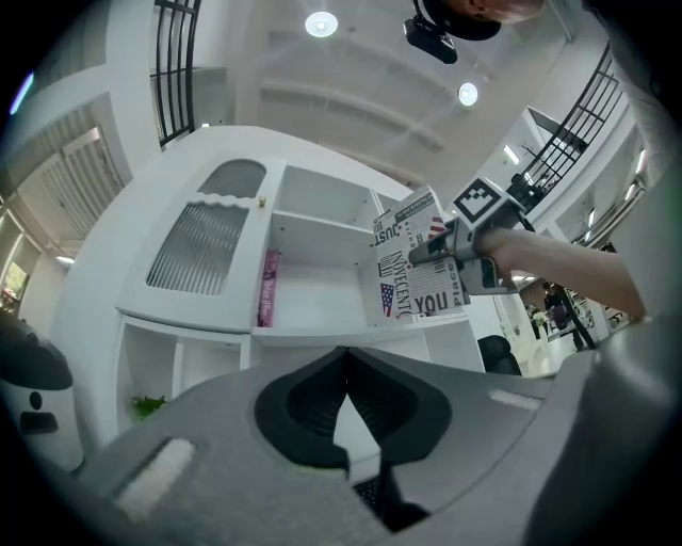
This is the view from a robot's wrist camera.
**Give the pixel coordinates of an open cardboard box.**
I'd need a view that shows the open cardboard box, and this one doesn't.

**Estimate the depth separation of the spot at (x=482, y=318) relative to the spot at (x=240, y=206). Tell me briefly.**
That's about 53.9 centimeters.

**Give the depth of the spot at (x=459, y=204) relative to the camera. Tell me briefly.**
It's roughly 19.5 centimeters from the lens.

